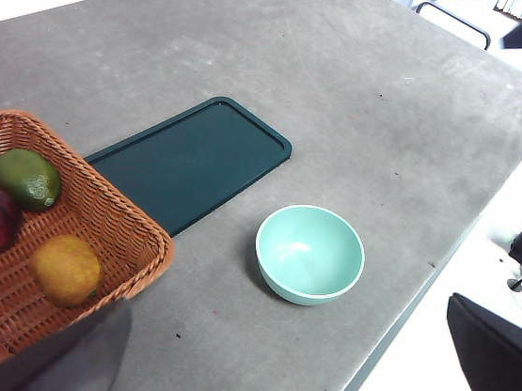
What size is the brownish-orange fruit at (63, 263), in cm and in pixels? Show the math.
Actual size ≈ 6.6 cm
Endpoints: (46, 242), (89, 297)
Size in pixels = √((89 − 46)² + (297 − 242)²) = 70 px
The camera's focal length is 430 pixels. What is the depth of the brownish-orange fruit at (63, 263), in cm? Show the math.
Distance from the camera = focal length × actual size / size in pixels = 430 × 6.6 / 70 = 40.5 cm
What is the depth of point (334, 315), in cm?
47.6
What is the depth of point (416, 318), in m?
0.494
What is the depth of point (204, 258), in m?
0.492
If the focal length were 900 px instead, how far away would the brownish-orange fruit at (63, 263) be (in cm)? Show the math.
Distance from the camera = focal length × actual size / size in pixels = 900 × 6.6 / 70 = 84.9 cm
